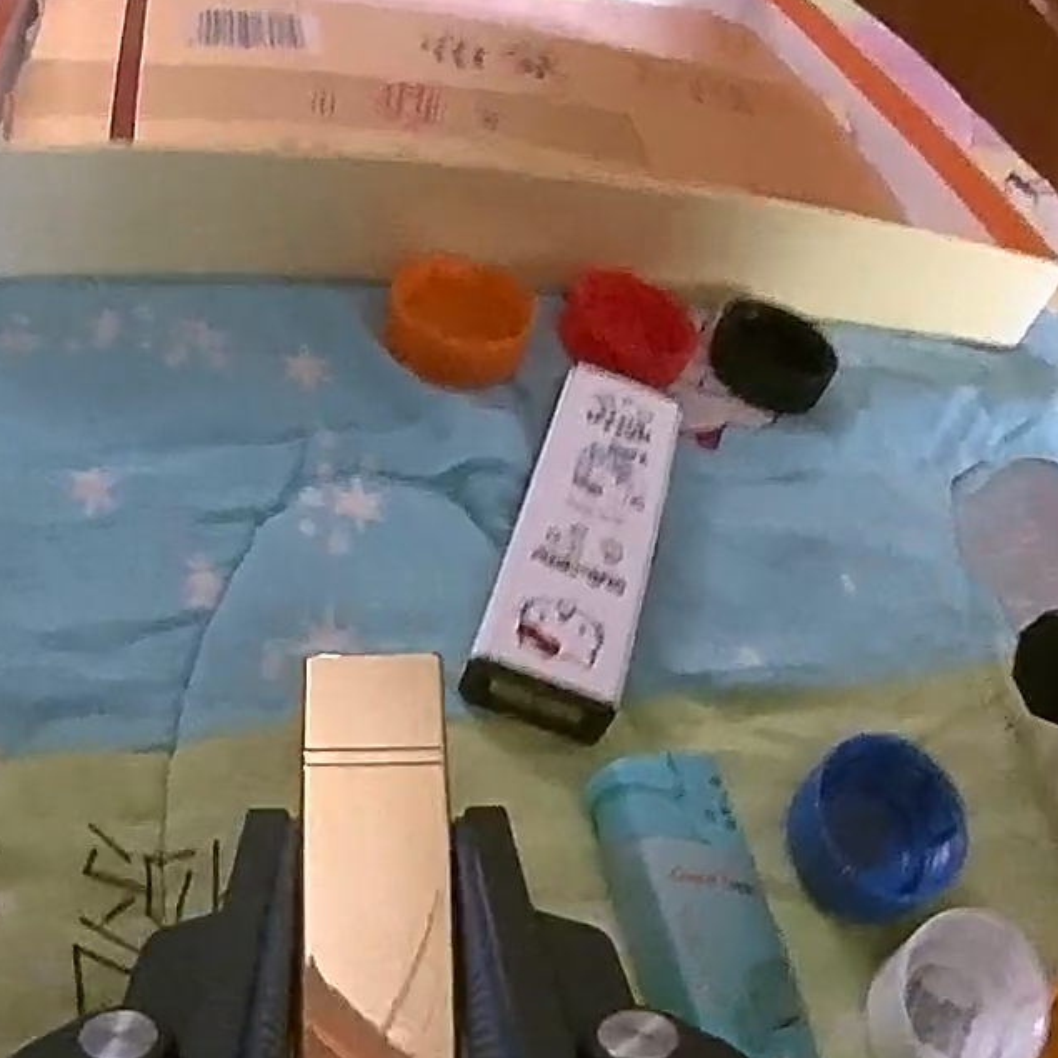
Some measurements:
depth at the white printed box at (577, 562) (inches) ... 6.7
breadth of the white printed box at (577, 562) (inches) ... 1.0
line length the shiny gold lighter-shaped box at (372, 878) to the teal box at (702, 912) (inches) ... 2.2
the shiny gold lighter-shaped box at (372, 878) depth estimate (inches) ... 4.2
